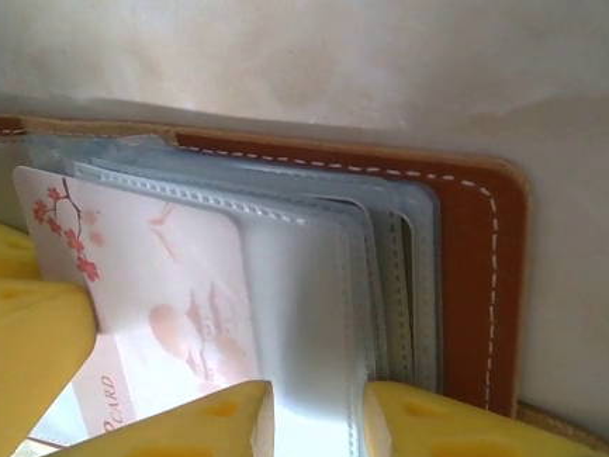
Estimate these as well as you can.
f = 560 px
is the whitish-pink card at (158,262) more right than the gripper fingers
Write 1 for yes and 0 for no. 0
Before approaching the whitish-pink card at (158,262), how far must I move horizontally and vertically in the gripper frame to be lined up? left by 2.8 cm, then up by 2.1 cm
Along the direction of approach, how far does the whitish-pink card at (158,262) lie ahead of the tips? 1.2 cm
